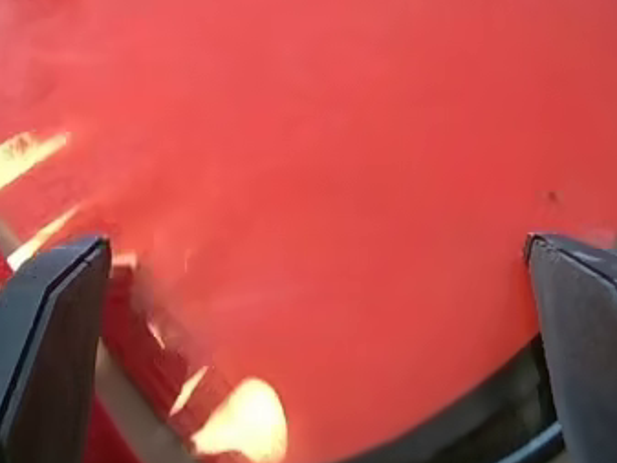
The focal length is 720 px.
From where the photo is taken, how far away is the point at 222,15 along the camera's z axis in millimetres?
154

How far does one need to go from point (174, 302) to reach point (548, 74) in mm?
89

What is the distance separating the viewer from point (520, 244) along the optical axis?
137 mm

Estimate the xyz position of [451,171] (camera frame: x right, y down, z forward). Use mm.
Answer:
(28, -12, 143)

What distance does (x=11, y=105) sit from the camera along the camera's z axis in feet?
0.467

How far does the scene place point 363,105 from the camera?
0.485 feet

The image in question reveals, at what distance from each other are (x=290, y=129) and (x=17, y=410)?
0.082 meters

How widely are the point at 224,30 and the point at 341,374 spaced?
0.249ft

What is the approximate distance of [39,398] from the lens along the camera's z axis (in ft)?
0.285

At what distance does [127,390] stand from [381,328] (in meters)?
0.046

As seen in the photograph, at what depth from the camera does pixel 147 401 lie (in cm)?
12.5

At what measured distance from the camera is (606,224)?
140 mm

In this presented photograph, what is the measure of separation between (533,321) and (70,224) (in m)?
0.087

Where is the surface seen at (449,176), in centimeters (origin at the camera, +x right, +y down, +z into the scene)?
(2.7, -1.1, 14.2)

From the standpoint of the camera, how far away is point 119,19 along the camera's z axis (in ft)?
0.498

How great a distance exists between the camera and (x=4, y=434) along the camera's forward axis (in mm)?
75

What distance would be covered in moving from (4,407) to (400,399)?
0.227ft

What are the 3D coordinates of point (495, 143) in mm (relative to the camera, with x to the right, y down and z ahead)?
(37, -17, 146)
